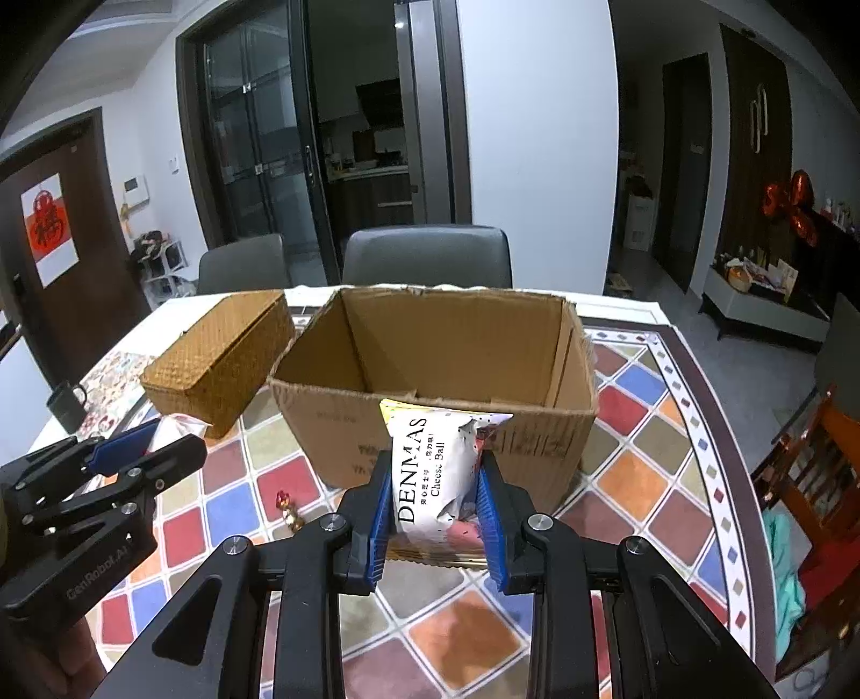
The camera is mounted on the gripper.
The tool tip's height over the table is 0.177 m.
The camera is 0.288 m above the table.
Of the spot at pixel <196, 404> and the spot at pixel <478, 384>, the spot at pixel <196, 404> is higher.
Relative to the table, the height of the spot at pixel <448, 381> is 0.038 m.
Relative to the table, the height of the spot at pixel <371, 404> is 0.143 m.
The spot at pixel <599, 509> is 0.000 m above the table.
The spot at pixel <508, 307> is 0.136 m above the table.
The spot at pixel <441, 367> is 0.057 m above the table.
